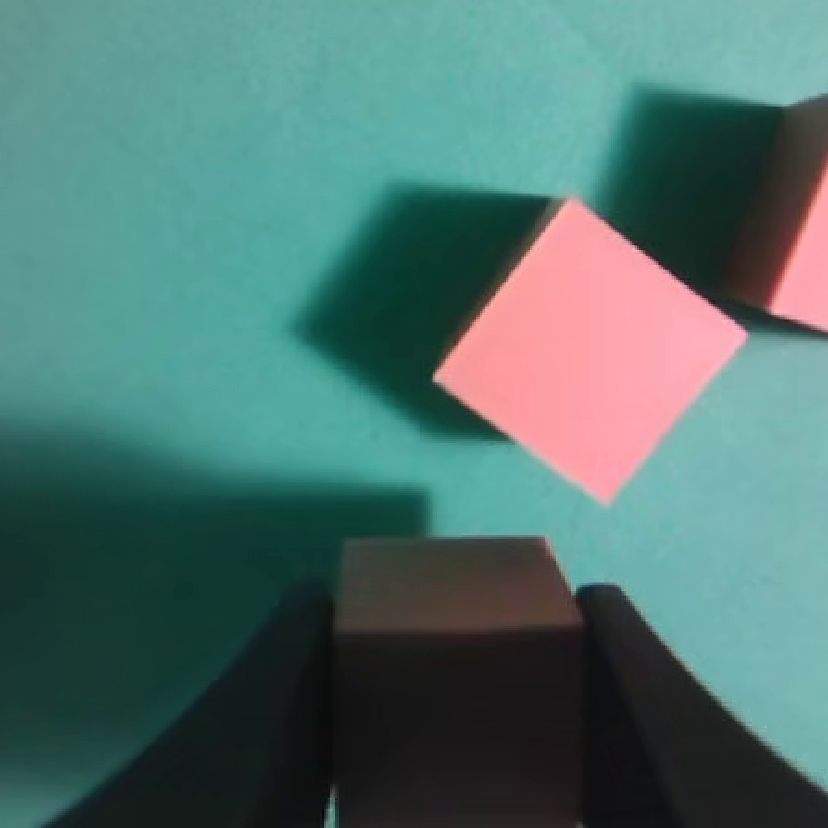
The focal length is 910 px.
<question>what's the real distance the square-set pink cube near (x=589, y=349) to the block near (x=458, y=671)
1: 8.2 cm 2: 4.6 cm 3: 14.8 cm 4: 2.5 cm</question>
<answer>2</answer>
<question>How wide does the square-set pink cube near (x=589, y=349) measure?
1: 3.1 cm 2: 8.7 cm 3: 5.2 cm</question>
<answer>1</answer>
<question>Tell me how far into the scene the square-set pink cube near (x=589, y=349) sits, measured from the camera.
1: 21.0 cm 2: 12.3 cm</question>
<answer>2</answer>
